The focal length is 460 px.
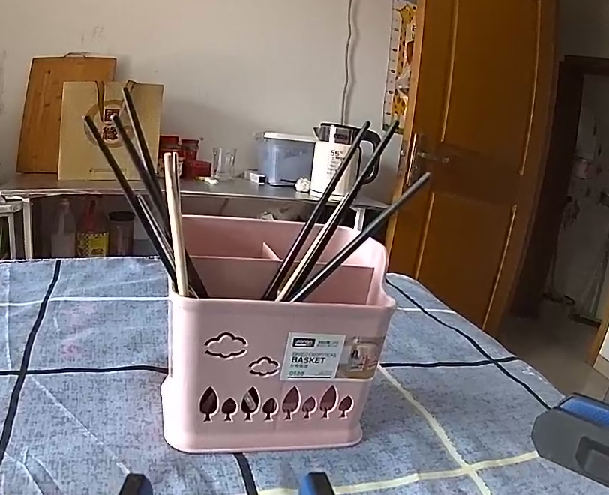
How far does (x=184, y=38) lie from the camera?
61.94 inches

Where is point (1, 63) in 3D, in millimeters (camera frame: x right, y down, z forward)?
(-1026, -756, 1336)

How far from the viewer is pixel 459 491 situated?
28.2 cm

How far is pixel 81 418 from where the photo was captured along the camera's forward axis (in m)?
0.287

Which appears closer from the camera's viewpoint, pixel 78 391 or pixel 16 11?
pixel 78 391

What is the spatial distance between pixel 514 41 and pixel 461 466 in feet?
5.893

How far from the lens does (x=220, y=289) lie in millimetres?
307

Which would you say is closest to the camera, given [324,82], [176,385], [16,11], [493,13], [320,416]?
[176,385]

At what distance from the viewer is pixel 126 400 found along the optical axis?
320 millimetres

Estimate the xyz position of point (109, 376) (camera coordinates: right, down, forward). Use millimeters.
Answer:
(-160, 103, 345)

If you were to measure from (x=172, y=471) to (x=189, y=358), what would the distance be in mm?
73

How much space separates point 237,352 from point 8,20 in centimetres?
171.1

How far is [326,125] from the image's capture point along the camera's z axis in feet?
4.669

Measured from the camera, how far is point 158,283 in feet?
1.803

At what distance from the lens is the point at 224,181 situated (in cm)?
158.0

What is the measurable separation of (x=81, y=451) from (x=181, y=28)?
1.655 m

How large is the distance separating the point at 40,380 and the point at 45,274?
260mm

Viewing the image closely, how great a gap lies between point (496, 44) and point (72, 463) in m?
1.848

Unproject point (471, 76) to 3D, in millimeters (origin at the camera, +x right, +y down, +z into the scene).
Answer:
(615, -646, 1534)

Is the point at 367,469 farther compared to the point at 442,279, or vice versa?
the point at 442,279

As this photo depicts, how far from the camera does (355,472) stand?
28.8cm

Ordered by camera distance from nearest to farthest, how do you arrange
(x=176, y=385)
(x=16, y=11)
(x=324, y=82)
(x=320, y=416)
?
(x=176, y=385)
(x=320, y=416)
(x=16, y=11)
(x=324, y=82)

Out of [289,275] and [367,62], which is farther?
[367,62]
